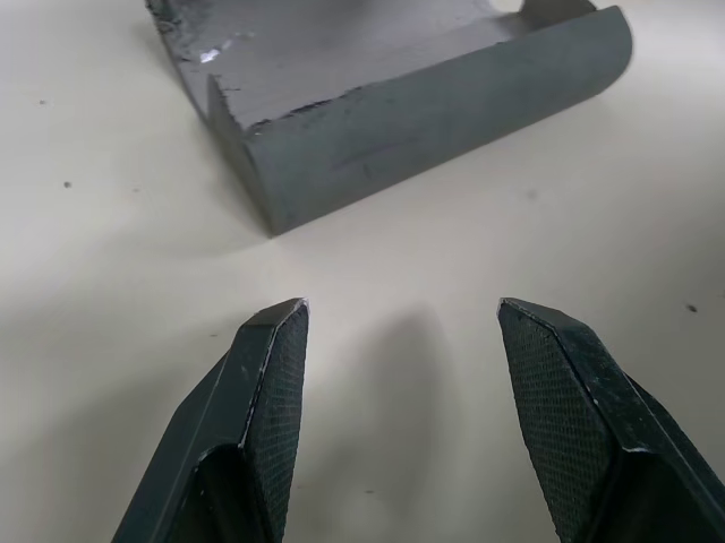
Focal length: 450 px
(1) Which one is less deep in the scene, pixel (391, 488) or pixel (177, 89)?
Solution: pixel (391, 488)
(2) Estimate depth: the case located at (431, 112). Round it. Don't use digits.
Solution: five inches
(3) how far away is pixel (173, 44) from the camera in this shot
Round it. Don't use digits.
Solution: seven inches
(4) farther from camera: pixel (539, 181) than pixel (548, 480)?
Solution: yes
